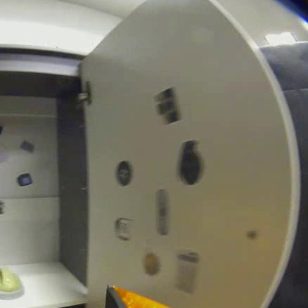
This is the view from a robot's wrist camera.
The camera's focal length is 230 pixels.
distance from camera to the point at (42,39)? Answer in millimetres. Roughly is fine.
The depth is 924mm.
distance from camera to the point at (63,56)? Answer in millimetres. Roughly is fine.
The depth is 479mm.
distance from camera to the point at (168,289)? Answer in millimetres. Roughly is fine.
The depth is 240mm.
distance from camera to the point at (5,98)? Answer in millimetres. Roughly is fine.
The depth is 585mm.
